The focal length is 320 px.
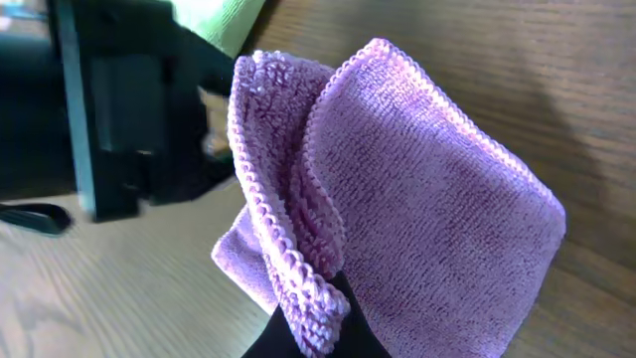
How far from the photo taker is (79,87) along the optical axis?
0.080 metres

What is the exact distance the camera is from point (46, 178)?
9.8 centimetres

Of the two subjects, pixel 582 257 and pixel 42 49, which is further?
pixel 582 257

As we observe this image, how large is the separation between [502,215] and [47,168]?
0.169m

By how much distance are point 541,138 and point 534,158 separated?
0.012m

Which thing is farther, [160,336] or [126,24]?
[160,336]

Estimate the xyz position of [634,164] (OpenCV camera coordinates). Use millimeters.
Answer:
(148, -6, 149)

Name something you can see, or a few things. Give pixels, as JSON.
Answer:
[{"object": "doubled cloth", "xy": [417, 209]}]

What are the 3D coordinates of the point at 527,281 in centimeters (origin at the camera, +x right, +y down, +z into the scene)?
(9.2, 4.5, 13.8)

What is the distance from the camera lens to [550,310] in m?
0.147

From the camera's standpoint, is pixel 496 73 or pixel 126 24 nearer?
pixel 126 24

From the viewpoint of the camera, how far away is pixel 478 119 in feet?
0.604

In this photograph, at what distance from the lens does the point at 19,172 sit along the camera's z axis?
0.093 metres

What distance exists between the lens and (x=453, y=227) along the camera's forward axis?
0.459 feet

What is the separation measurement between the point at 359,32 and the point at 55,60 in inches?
7.65

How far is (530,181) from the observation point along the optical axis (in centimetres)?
13.6

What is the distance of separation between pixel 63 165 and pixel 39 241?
329 mm

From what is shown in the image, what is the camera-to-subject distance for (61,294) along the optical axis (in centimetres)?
29.8
